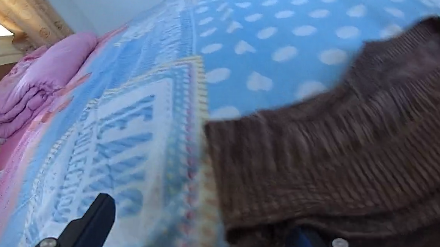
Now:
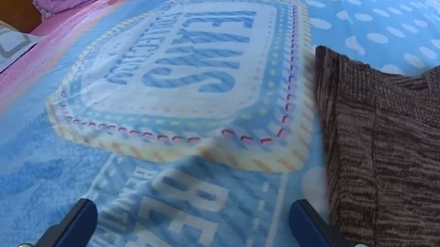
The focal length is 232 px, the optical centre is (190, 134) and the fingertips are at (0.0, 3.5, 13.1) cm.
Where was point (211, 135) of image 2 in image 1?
out of view
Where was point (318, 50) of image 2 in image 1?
[205, 128]
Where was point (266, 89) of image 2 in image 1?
[168, 199]
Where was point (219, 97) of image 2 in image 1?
[132, 222]
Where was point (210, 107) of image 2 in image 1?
[127, 235]
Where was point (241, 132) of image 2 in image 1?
out of view
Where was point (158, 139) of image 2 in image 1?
out of view
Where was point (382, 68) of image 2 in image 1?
[296, 94]
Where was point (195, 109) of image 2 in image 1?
[117, 239]
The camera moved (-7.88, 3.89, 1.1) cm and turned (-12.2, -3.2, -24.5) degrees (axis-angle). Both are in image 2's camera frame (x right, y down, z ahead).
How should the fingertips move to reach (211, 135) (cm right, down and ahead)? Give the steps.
Same point in image 1: out of view, so can't triangulate
Depth by eye ~ 15.2 cm
Right of the camera = (x - centre x) * depth / focal length = (211 - 190) * 15.2 / 232 = 1.4 cm
Down from the camera = (y - centre y) * depth / focal length = (135 - 134) * 15.2 / 232 = 0.1 cm
Offset = (right, down, depth) - fingertips = (1.4, 0.1, 15.2) - (0.0, 3.5, 13.1) = (1.4, -3.4, 2.1) cm
Would the fingertips close on that exact spot? no
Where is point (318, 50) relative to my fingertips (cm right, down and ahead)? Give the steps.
Same point in image 1: (205, 128)
Lens distortion: too large to triangulate
Depth by eye ~ 16.6 cm
Right of the camera ~ 10.9 cm
Down from the camera ~ -7.2 cm
Offset = (right, down, depth) - fingertips = (10.9, -7.2, 16.6) - (0.0, 3.5, 13.1) = (10.9, -10.7, 3.5) cm
Would the fingertips close on that exact spot? no
